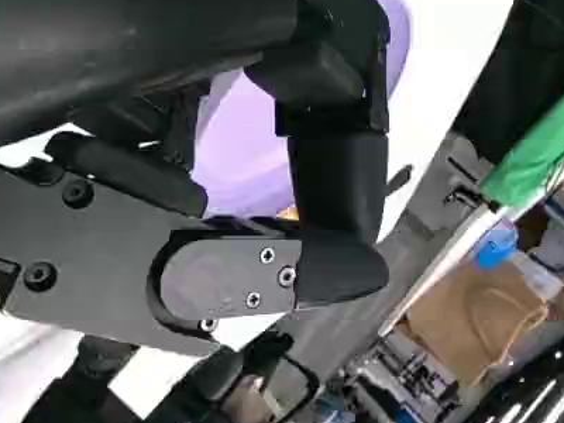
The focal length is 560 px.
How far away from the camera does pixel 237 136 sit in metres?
0.370

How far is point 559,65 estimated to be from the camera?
752 millimetres

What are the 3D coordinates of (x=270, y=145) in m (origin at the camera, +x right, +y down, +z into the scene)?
(-0.009, -0.049, 0.411)

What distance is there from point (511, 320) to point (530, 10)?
819mm

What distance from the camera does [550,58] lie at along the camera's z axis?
75.1cm

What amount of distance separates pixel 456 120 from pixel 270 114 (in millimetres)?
648

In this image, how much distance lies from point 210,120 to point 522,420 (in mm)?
4797

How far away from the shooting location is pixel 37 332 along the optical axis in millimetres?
409

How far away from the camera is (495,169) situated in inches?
36.13

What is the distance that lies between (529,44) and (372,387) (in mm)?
4599

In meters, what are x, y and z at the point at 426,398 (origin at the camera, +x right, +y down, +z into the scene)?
(1.281, 1.661, 4.936)

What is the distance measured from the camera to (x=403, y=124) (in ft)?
1.934

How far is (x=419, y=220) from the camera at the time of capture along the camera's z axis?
130.0 centimetres

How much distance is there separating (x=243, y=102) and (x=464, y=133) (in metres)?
0.695

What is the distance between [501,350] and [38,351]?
3.699 feet

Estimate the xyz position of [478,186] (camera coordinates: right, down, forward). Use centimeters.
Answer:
(35.3, -4.5, 98.4)

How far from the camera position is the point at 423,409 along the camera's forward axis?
4.847 metres

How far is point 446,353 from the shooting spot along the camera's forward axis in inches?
51.73

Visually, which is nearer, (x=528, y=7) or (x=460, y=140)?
(x=528, y=7)
